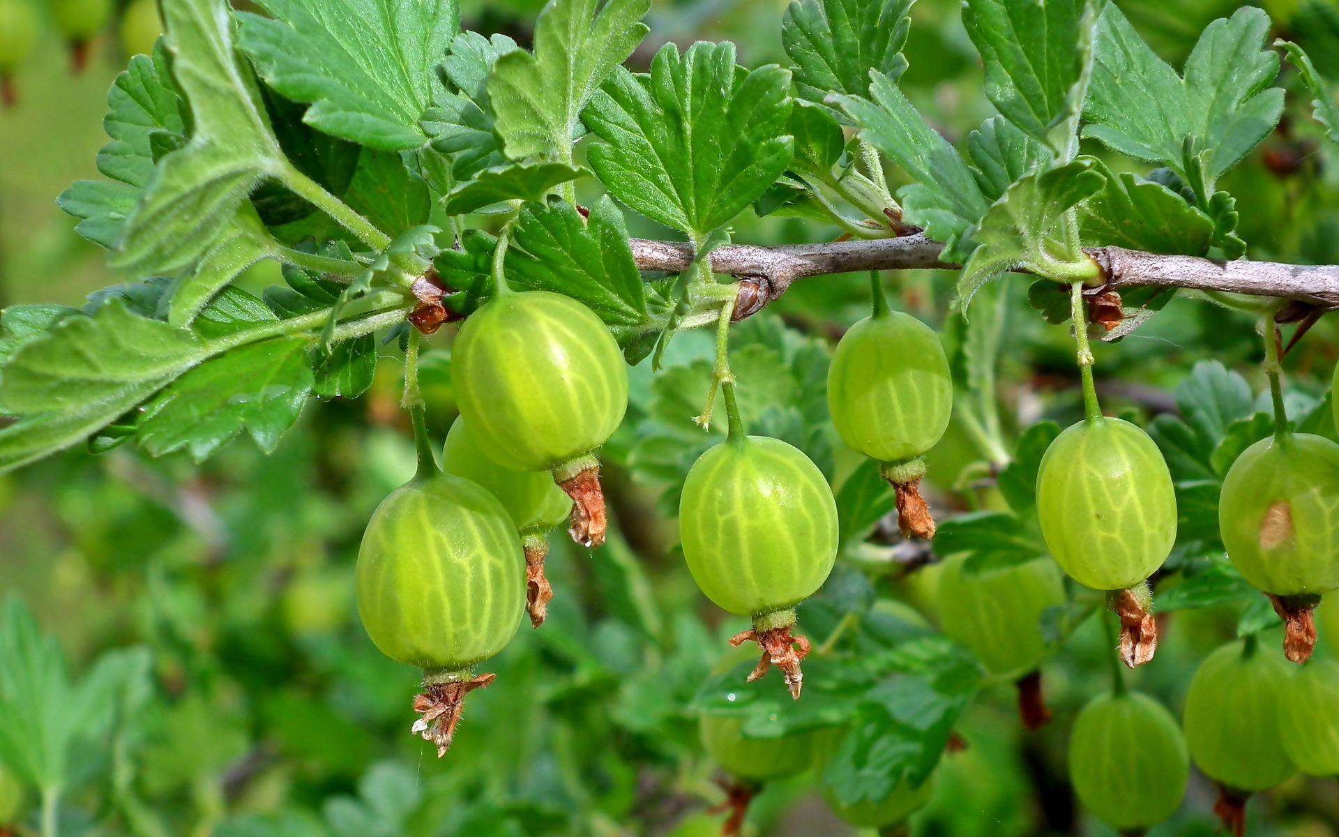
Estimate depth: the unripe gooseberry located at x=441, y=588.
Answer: Looks like 17 cm.
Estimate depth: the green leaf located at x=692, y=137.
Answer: Looks like 18 cm.
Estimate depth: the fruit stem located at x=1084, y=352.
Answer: Looks like 17 cm.
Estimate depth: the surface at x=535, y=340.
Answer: Looks like 17 cm.
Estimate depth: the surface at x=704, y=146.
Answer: Looks like 18 cm.
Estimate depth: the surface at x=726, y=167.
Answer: Looks like 18 cm.
